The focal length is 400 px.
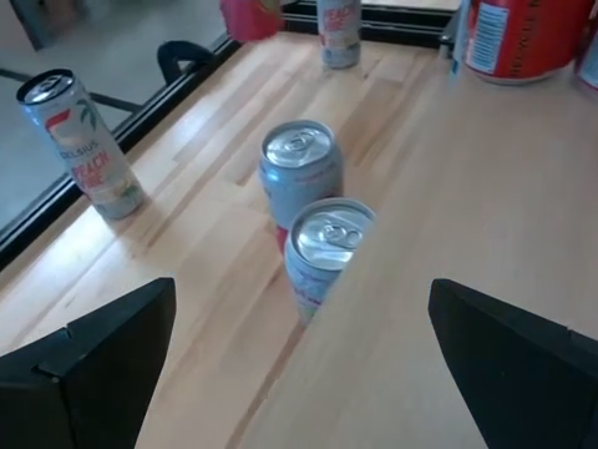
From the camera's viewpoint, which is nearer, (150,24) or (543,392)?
(543,392)

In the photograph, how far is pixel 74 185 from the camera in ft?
1.522

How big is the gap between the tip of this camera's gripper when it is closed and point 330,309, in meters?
0.076

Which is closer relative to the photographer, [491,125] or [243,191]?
[491,125]

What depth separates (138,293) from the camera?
9.0cm

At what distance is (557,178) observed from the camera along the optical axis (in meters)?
0.215

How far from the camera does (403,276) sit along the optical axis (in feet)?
0.621

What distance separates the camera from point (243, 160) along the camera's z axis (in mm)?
480

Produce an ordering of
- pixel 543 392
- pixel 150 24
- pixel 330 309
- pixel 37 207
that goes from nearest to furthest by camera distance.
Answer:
1. pixel 543 392
2. pixel 330 309
3. pixel 37 207
4. pixel 150 24

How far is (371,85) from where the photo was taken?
0.544m

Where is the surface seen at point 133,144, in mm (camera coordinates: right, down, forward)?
(-221, -107, 525)

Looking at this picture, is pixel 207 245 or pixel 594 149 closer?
pixel 594 149

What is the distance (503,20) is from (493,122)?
0.184 ft

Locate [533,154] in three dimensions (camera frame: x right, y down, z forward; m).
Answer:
(0.127, -0.038, 0.228)

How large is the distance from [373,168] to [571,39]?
0.226m

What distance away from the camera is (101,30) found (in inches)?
121.72

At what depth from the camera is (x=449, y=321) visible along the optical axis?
0.100 meters

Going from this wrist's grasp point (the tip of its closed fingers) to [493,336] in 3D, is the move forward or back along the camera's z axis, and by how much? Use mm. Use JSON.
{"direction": "back", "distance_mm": 26}

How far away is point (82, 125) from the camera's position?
0.354 m

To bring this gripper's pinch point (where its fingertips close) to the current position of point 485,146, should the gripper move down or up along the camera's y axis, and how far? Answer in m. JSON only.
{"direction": "up", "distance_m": 0.064}

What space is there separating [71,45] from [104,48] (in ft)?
1.147

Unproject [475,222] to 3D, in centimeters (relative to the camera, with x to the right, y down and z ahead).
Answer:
(8.6, -0.1, 20.4)

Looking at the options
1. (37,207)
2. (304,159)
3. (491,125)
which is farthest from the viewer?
(37,207)

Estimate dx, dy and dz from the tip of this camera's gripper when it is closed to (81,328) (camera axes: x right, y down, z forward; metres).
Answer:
(-0.042, -0.001, -0.039)

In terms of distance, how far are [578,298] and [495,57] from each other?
0.153 metres

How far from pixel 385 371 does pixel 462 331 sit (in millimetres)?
76

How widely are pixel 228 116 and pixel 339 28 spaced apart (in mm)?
185
